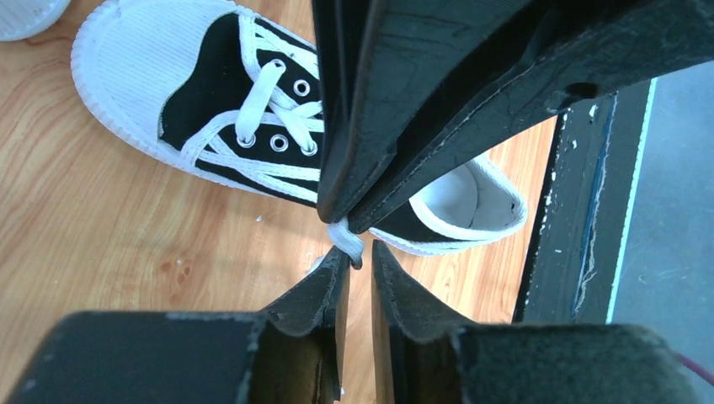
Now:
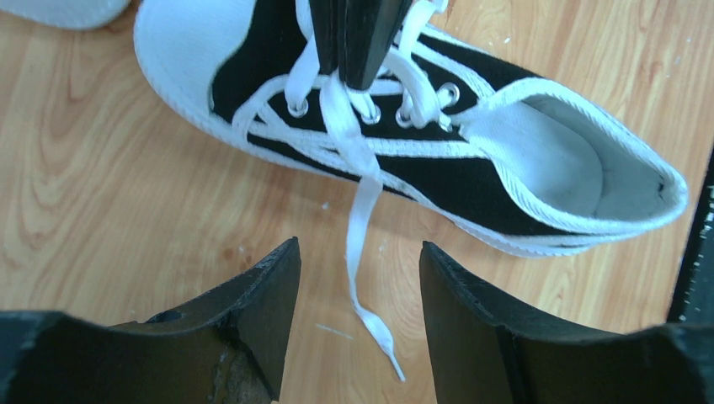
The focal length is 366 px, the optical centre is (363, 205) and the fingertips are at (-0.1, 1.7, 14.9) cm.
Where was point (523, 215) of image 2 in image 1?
[425, 228]
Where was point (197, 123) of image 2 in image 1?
[142, 147]
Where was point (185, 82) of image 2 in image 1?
[133, 110]
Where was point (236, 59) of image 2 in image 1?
[183, 91]
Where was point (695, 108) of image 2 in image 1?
[535, 141]
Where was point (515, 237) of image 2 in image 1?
[418, 243]
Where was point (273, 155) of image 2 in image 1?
[218, 178]
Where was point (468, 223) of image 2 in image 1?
[384, 234]
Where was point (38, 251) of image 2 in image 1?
out of view
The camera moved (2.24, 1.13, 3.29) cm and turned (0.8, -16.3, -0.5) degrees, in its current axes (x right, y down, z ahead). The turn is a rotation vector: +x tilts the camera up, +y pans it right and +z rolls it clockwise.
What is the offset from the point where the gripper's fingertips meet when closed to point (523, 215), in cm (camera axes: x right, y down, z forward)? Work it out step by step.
In image 1: (425, 228)
Lens distortion: small
With the camera's turn undone = (425, 228) rotated by (-0.8, 16.3, 0.5) degrees = (541, 237)
Parallax in y = 237 - 215 = 22 px
Pixels from centre = 237 - 205 = 32 px
Depth = (focal length * move down - pixels from centre * move ahead) / parallax = (366 * 1.13 - 32 * 3.29) / 22 = (413.58 - 105.28) / 22 = 308.3 / 22 = 14.0 cm
Right of the camera = (x - centre x) * depth / focal length = (523 - 363) * 14.0 / 366 = 6.1 cm
Down from the camera = (y - centre y) * depth / focal length = (215 - 205) * 14.0 / 366 = 0.4 cm
Offset = (right, down, depth) - fingertips = (6.1, 0.4, 14.0) - (-0.1, 1.7, 14.9) = (6.2, -1.3, -0.9) cm
Between the fingers? no
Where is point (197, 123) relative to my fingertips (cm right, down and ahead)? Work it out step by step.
In image 1: (142, 147)
Lens distortion: small
With the camera's turn undone = (142, 147) rotated by (-0.8, 16.3, 0.5) degrees = (267, 157)
Parallax in x = 267 - 197 = 70 px
Pixels from centre = 267 - 363 = -96 px
Depth = (focal length * move right - pixels from centre * move ahead) / parallax = (366 * 2.24 - (-96) * 3.29) / 70 = (819.84 - (-315.84)) / 70 = 1135.68 / 70 = 16.2 cm
Right of the camera = (x - centre x) * depth / focal length = (197 - 363) * 16.2 / 366 = -7.3 cm
Down from the camera = (y - centre y) * depth / focal length = (123 - 205) * 16.2 / 366 = -3.6 cm
Offset = (right, down, depth) - fingertips = (-7.3, -3.6, 16.2) - (-0.1, 1.7, 14.9) = (-7.2, -5.3, 1.3) cm
Between the fingers? no
